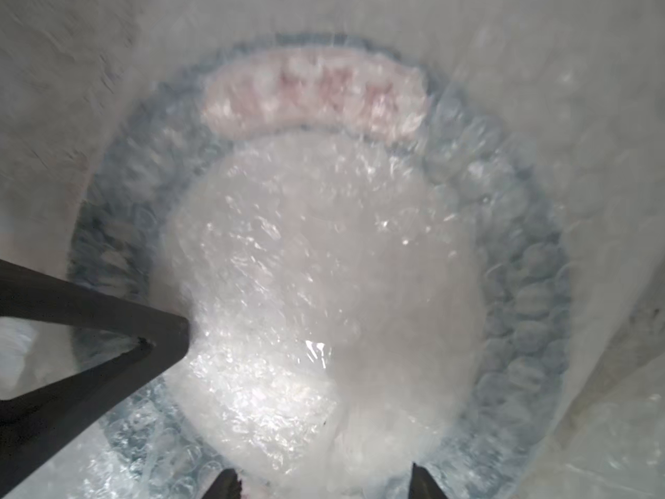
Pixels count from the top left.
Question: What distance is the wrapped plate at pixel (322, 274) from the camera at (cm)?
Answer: 13.7 cm

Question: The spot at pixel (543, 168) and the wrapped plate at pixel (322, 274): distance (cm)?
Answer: 8.4 cm

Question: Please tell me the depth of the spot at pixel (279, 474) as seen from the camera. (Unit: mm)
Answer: 146 mm

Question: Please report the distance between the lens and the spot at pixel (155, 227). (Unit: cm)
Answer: 14.5 cm

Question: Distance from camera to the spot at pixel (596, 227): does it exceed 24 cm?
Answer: No

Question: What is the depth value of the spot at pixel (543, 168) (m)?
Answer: 0.125 m

